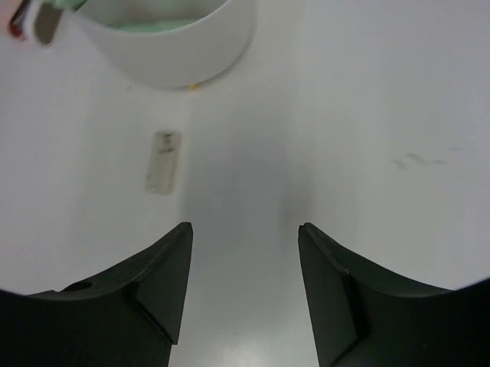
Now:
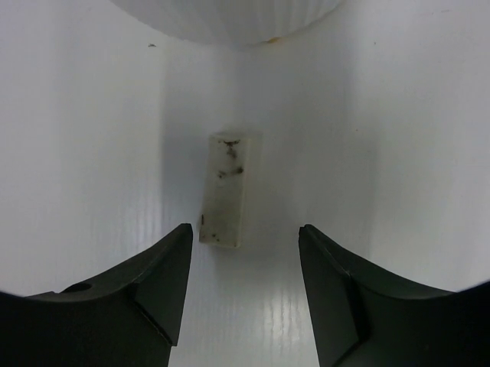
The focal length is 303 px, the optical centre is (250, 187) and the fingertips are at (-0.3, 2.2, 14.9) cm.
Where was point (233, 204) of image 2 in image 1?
[167, 167]
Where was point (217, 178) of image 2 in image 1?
[158, 154]
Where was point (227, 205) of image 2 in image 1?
[163, 168]
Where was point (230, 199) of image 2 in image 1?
[165, 165]
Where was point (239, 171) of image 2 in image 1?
[172, 150]
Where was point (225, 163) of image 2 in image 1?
[164, 145]
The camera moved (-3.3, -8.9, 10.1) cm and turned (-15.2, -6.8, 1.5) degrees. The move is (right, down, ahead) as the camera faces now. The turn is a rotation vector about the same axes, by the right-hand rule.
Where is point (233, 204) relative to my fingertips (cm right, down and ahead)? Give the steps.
Match in image 1: (167, 167)
Lens distortion: small
Corrected for the turn = (167, 167) rotated by (15.2, 6.8, -1.5) degrees = (200, 86)
Disparity in y = 86 - 204 = -118 px
Pixels from centre = 86 - 187 = -101 px
Depth = (focal length * move down - pixels from centre * move ahead) / disparity = (303 * (-8.9) - (-101) * 10.1) / (-118) = (-2696.7 - (-1020.1)) / (-118) = -1676.6 / (-118) = 14.2 cm
Right of the camera = (x - centre x) * depth / focal length = (233 - 250) * 14.2 / 303 = -0.8 cm
Down from the camera = (y - centre y) * depth / focal length = (204 - 187) * 14.2 / 303 = 0.8 cm
Offset = (right, down, depth) - fingertips = (-0.8, 0.8, 14.2) - (-0.3, 2.2, 14.9) = (-0.5, -1.4, -0.7) cm
Is that point where the fingertips would close? maybe
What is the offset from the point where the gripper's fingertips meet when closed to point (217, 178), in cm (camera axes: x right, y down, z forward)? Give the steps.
Match in image 1: (158, 154)
Lens distortion: small
Corrected for the turn = (158, 154) rotated by (15.2, 6.8, -1.5) degrees = (190, 73)
Disparity in y = 73 - 178 = -105 px
Pixels from centre = 73 - 187 = -114 px
Depth = (focal length * move down - pixels from centre * move ahead) / disparity = (303 * (-8.9) - (-114) * 10.1) / (-105) = (-2696.7 - (-1151.4)) / (-105) = -1545.3 / (-105) = 14.7 cm
Right of the camera = (x - centre x) * depth / focal length = (217 - 250) * 14.7 / 303 = -1.6 cm
Down from the camera = (y - centre y) * depth / focal length = (178 - 187) * 14.7 / 303 = -0.4 cm
Offset = (right, down, depth) - fingertips = (-1.6, -0.4, 14.7) - (-0.3, 2.2, 14.9) = (-1.3, -2.6, -0.2) cm
Is that point where the fingertips would close? no
